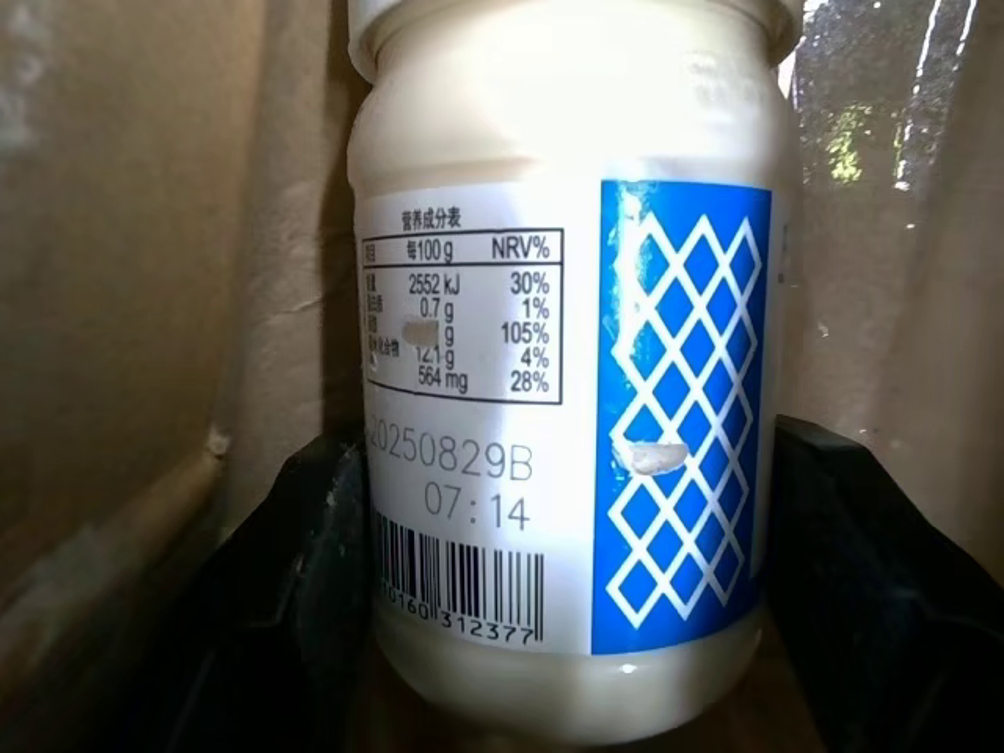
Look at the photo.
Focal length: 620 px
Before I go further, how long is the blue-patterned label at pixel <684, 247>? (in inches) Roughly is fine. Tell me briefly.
2 inches or so.
